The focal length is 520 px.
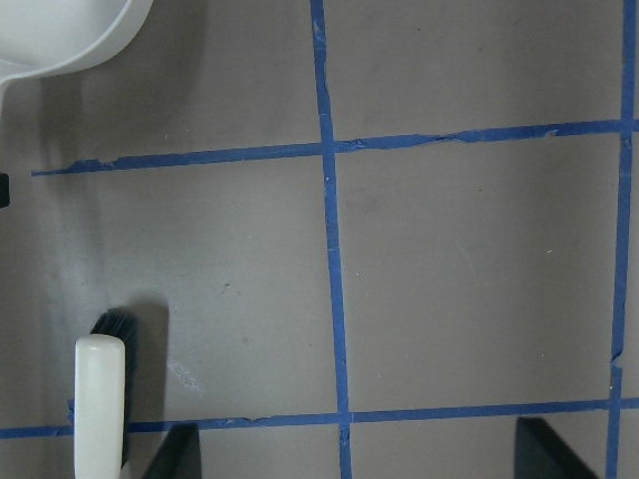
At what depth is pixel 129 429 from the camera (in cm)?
47.6

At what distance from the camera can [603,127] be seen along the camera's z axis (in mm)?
417

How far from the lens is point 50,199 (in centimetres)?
44.1

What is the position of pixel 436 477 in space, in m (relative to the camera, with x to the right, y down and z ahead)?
(0.107, 0.219, 0.476)

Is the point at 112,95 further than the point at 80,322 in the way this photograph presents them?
No

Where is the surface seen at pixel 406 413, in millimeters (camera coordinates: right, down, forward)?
(78, 157, 466)

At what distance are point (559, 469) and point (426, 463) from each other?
38.9 cm

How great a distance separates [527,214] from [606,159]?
0.075 m

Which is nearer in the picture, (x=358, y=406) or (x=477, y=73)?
(x=477, y=73)

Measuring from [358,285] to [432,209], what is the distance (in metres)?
0.090

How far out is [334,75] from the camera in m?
0.416

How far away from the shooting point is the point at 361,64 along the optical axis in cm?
41.4

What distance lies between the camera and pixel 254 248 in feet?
1.454

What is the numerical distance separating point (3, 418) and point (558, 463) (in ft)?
1.683

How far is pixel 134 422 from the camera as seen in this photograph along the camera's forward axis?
1.558 ft

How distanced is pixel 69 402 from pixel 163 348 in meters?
0.105

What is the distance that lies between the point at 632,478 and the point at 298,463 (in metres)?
0.305

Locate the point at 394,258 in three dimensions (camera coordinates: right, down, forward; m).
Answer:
(0.064, 0.016, 0.441)

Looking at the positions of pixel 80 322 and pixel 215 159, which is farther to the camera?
pixel 80 322

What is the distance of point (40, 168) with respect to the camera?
1.432 feet

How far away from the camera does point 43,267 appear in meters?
0.451
